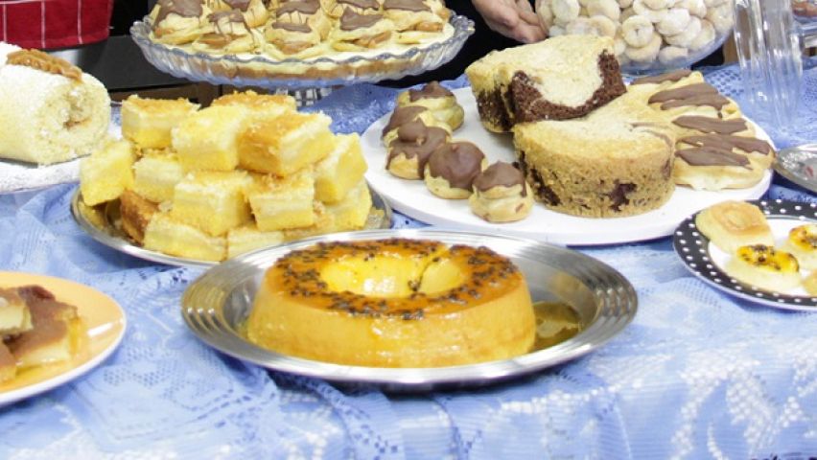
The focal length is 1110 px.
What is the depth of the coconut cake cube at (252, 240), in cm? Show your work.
Opposite edges: (226, 248), (282, 232)
True size ~ 6.4 cm
Apparent size = sqrt((282 - 226)**2 + (248 - 232)**2) = 58 px
Depth = focal length * true size / apparent size = 1110 * 6.4 / 58 = 122.5 cm
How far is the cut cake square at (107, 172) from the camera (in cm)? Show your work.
Opposite edges: (109, 141), (108, 201)
True size ~ 7.1 cm
Apparent size = sqrt((109 - 108)**2 + (201 - 141)**2) = 60 px
Depth = focal length * true size / apparent size = 1110 * 7.1 / 60 = 131.3 cm
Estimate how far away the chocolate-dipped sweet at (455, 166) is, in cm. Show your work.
Opposite edges: (424, 167), (485, 167)
True size ~ 8.0 cm
Apparent size = 485 - 424 = 61 px
Depth = focal length * true size / apparent size = 1110 * 8.0 / 61 = 145.6 cm
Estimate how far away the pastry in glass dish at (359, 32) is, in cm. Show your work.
Opposite edges: (332, 31), (394, 31)
True size ~ 10.0 cm
Apparent size = 394 - 332 = 62 px
Depth = focal length * true size / apparent size = 1110 * 10.0 / 62 = 179.0 cm
